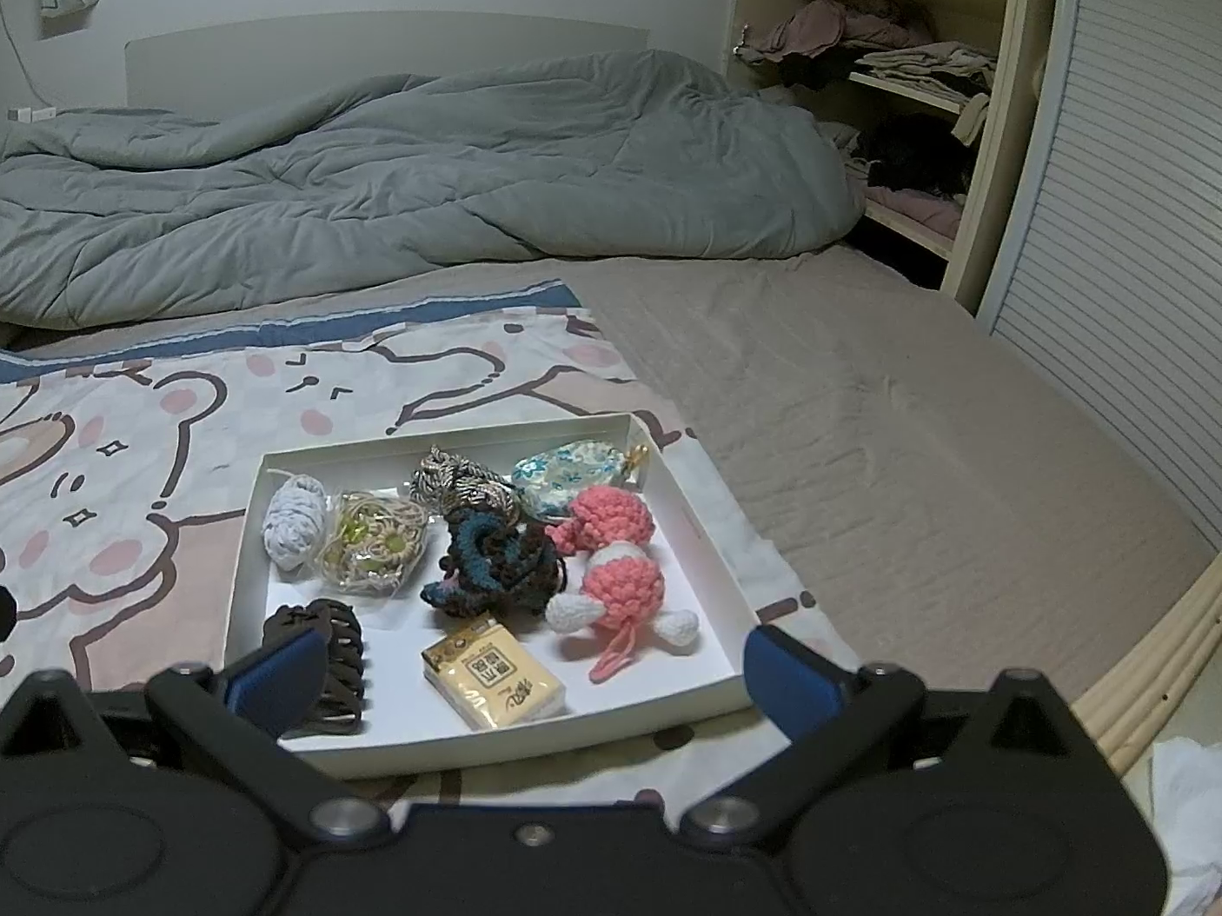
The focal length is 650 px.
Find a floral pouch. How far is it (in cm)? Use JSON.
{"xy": [571, 468], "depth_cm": 50.9}
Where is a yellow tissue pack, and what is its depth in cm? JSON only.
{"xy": [497, 686], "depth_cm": 35.8}
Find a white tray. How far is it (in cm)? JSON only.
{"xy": [667, 494], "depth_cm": 49.2}
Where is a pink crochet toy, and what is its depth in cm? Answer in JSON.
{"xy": [614, 564], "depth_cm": 40.1}
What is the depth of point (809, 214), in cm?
104.6
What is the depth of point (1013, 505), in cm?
56.8
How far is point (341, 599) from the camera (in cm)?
43.6
